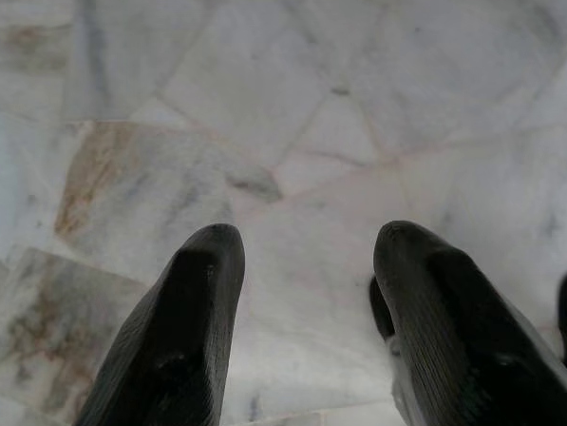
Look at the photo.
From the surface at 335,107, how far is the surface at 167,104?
368 mm
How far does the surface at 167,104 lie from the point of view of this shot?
839 mm
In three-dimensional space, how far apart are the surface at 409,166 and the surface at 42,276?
816 mm
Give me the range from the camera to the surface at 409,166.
693 mm
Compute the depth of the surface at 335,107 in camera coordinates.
741 mm
